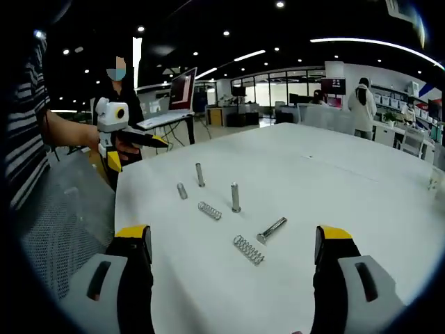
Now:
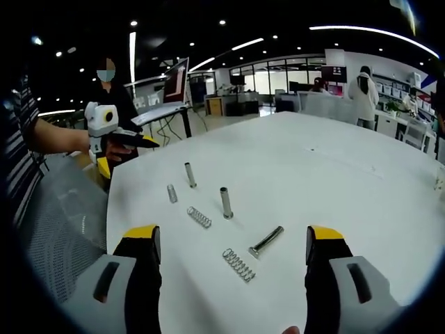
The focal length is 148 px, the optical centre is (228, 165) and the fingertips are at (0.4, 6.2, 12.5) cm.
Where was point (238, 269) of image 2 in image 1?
[248, 253]
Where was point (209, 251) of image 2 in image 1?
[220, 240]
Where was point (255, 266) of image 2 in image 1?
[263, 250]
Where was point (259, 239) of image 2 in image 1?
[266, 228]
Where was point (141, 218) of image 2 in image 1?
[151, 213]
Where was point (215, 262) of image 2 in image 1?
[226, 249]
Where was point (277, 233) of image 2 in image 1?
[282, 222]
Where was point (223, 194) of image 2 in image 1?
[233, 190]
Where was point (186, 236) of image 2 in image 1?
[197, 227]
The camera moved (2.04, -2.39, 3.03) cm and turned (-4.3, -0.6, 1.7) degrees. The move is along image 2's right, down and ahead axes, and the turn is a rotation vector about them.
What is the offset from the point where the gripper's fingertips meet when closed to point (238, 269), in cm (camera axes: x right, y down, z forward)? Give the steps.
In image 1: (248, 253)
Lens distortion: too large to triangulate
Depth by eye ~ 15.2 cm
Right of the camera ~ 1.3 cm
Down from the camera ~ 13.1 cm
Offset = (right, down, depth) - fingertips = (1.3, 13.1, 15.2) - (0.4, 6.2, 12.5) = (0.9, 6.9, 2.7) cm
If I closed now, would that point be between the fingertips? no
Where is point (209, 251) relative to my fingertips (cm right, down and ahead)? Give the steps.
In image 1: (220, 240)
Lens distortion: too large to triangulate
Depth by eye ~ 18.2 cm
Right of the camera ~ -2.6 cm
Down from the camera ~ 12.1 cm
Offset = (right, down, depth) - fingertips = (-2.6, 12.1, 18.2) - (0.4, 6.2, 12.5) = (-3.0, 5.9, 5.7) cm
If I closed now, would that point be between the fingertips? no
